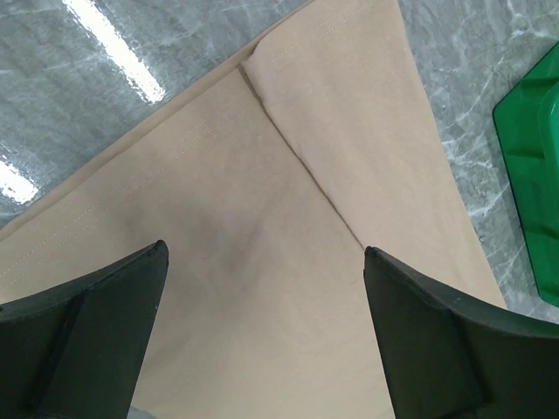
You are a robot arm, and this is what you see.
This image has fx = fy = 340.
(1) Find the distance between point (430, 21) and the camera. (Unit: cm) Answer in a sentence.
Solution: It's about 28.2 cm away.
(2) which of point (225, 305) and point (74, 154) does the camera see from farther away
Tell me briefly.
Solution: point (225, 305)
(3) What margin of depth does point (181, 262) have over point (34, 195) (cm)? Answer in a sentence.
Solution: Point (181, 262) sits 4.9 cm further back.
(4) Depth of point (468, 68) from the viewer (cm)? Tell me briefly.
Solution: Approximately 31.6 cm.
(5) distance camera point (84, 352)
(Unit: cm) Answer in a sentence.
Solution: I'd estimate 8.7 cm.
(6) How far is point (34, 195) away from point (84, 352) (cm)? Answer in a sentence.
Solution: The distance is about 13.8 cm.
